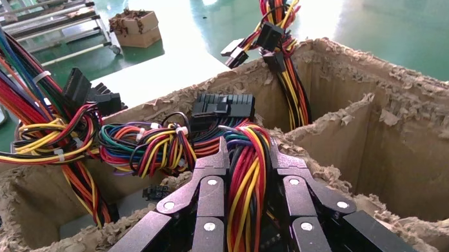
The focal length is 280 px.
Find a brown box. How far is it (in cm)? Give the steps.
Pixel: (133, 24)
Opposite edges: (110, 26), (159, 30)
Size in the image = √((159 - 110)² + (30 - 26)²) = 49 px
True size ≈ 48.0 cm
Depth = focal length × true size / size in the image = 280 × 48.0 / 49 = 274.3 cm
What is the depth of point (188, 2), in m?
3.865
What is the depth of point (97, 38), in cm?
325.6
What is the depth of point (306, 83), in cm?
28.4
